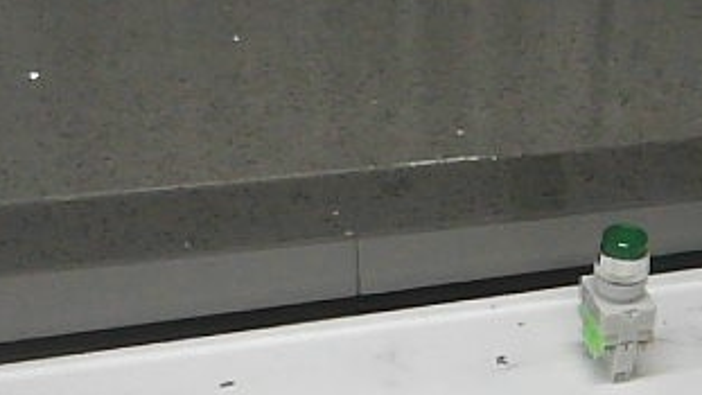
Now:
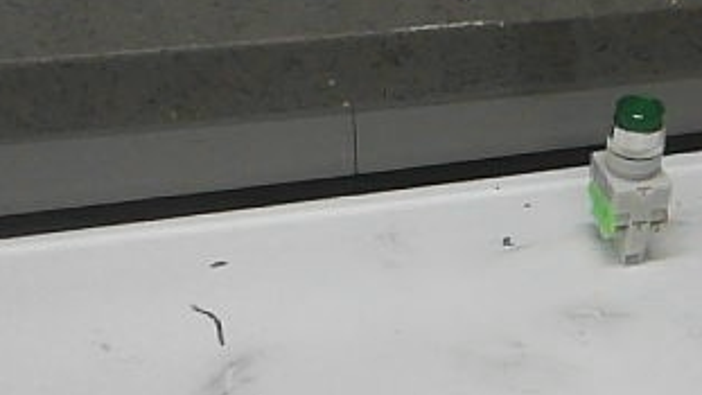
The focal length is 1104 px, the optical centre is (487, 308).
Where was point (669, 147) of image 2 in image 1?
[654, 269]
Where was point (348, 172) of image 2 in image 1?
[350, 294]
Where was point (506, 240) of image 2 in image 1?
[501, 358]
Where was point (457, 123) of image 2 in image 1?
[453, 247]
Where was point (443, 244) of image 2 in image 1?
[440, 364]
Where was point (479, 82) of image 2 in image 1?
[474, 211]
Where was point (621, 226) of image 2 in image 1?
[610, 346]
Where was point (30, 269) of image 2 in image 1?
[48, 391]
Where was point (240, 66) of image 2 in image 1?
[250, 200]
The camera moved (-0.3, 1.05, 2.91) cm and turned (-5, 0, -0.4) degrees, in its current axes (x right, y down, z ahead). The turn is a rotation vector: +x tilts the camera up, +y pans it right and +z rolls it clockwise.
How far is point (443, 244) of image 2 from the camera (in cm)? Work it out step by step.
In image 1: (440, 364)
Lens distortion: small
Without the rotation = (440, 364) rotated by (5, 0, 0.4) degrees = (440, 267)
Parallax in y = 267 − 244 = 23 px
Pixels from centre = 267 − 308 = -41 px
Depth = (focal length × move down − pixels from centre × move ahead) / parallax = (1104 × 1.05 − (-41) × 2.91) / 23 = (1159.2 − (-119.31)) / 23 = 1278.51 / 23 = 55.6 cm
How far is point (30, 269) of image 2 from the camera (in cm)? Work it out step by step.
In image 1: (48, 391)
Lens distortion: small
Without the rotation = (48, 391) rotated by (5, 0, 0.4) degrees = (49, 291)
Parallax in y = 291 − 269 = 22 px
Pixels from centre = 291 − 308 = -17 px
Depth = (focal length × move down − pixels from centre × move ahead) / parallax = (1104 × 1.05 − (-17) × 2.91) / 22 = (1159.2 − (-49.47)) / 22 = 1208.67 / 22 = 54.9 cm
